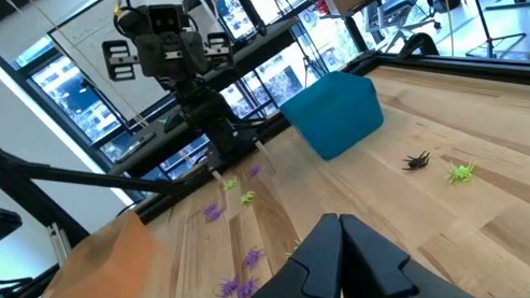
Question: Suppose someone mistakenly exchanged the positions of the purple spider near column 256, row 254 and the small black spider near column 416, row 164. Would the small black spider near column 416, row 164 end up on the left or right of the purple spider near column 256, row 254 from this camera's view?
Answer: left

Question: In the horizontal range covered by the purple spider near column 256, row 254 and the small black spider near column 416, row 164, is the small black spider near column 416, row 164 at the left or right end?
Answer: right

